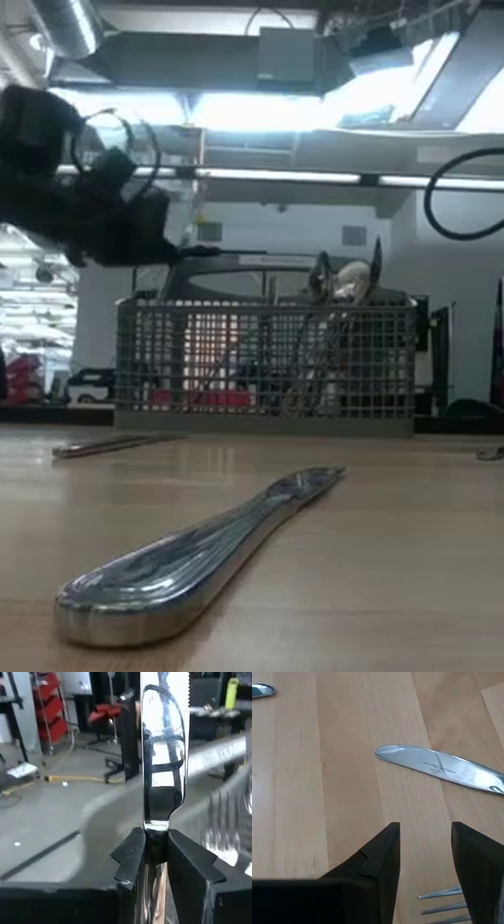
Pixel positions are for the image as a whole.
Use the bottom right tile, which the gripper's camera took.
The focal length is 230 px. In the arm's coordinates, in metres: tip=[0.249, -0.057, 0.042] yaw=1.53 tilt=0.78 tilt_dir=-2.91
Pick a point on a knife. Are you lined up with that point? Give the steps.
Knife: at (475, 773)
Spot straight below the gripper: (437, 849)
Gap right in the picture ≈ 0.029 m
Gap up in the picture ≈ 0.048 m
Picture right, in the arm's axes = (cos(yaw), sin(yaw)) = (cos(1.53), sin(1.53)) = (0.041, 0.999)
Picture up, in the arm's axes = (-sin(yaw), cos(yaw)) = (-0.999, 0.041)
Move = gap right × picture right + gap up × picture up = 0.029 × (0.041, 0.999) + 0.048 × (-0.999, 0.041) = (-0.047, 0.031) m
New position = tip + move = (0.249, -0.057) + (-0.047, 0.031) = (0.202, -0.026) m
Distance to move = √((-0.047)² + 0.031²) = 0.056 m
Lined up (within 0.02 m)? 0.056 ≥ 0.02, so no
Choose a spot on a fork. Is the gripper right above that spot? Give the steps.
Fork: at (450, 893)
Spot straight below the gripper: (437, 849)
Gap right in the picture ≈ 0.006 m
Gap up in the picture ≈ -0.027 m
Picture right, in the arm's axes = (cos(yaw), sin(yaw)) = (cos(1.53), sin(1.53)) = (0.041, 0.999)
Picture up, in the arm's axes = (-sin(yaw), cos(yaw)) = (-0.999, 0.041)
Move = gap right × picture right + gap up × picture up = 0.006 × (0.041, 0.999) + (-0.027) × (-0.999, 0.041) = (0.027, 0.005) m
New position = tip + move = (0.249, -0.057) + (0.027, 0.005) = (0.276, -0.052) m
Distance to move = √(0.027² + 0.005²) = 0.027 m
Lined up (within 0.02 m)? 0.027 ≥ 0.02, so no
